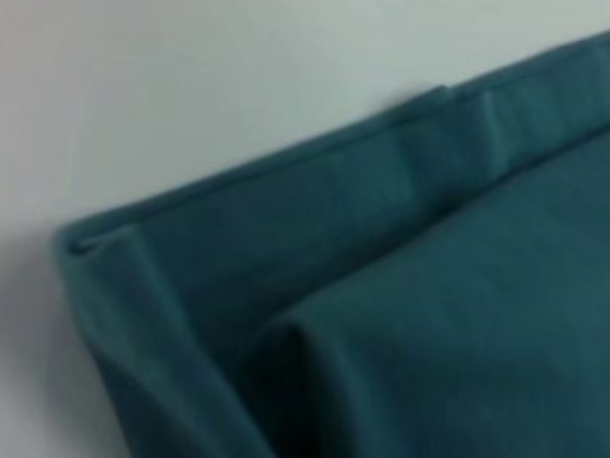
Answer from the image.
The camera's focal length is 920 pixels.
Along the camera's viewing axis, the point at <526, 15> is 32.2 cm out.
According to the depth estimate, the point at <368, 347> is 20.0 cm from the camera.
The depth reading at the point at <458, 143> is 27.1 cm.
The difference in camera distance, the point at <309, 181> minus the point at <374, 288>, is 3.5 cm.
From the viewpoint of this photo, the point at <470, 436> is 20.9 cm away.
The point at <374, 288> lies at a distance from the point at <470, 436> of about 4.1 cm.
